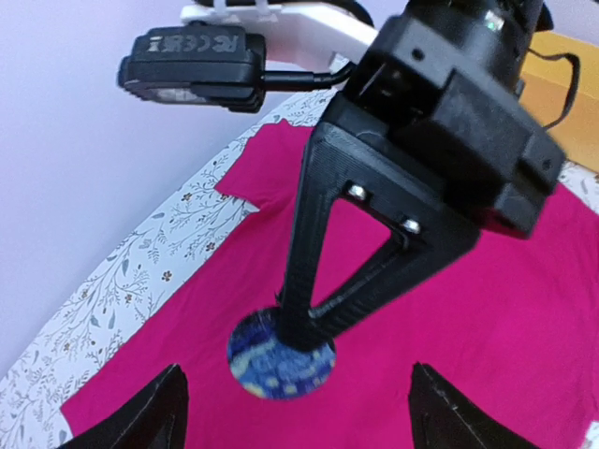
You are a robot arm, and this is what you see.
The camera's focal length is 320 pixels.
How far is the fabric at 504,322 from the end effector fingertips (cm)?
Approximately 25.6 centimetres.
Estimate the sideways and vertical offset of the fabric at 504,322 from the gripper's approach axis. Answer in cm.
19.7 centimetres right / 10.8 centimetres down.
